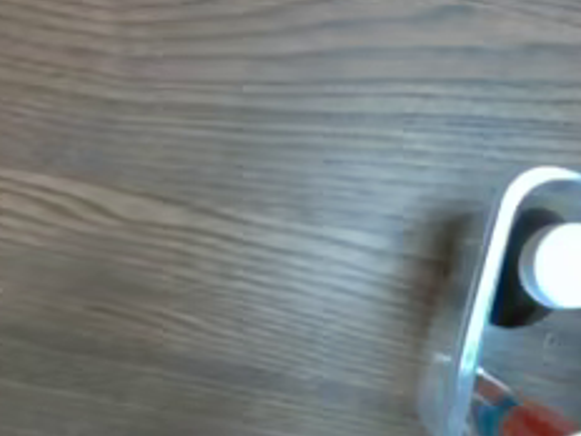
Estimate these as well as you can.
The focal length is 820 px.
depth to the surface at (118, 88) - 39.2 centimetres
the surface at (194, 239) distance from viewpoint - 38.9 centimetres
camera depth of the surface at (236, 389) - 38.6 centimetres
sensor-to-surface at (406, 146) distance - 39.6 centimetres
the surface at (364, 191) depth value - 39.4 centimetres
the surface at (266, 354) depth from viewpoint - 38.7 centimetres
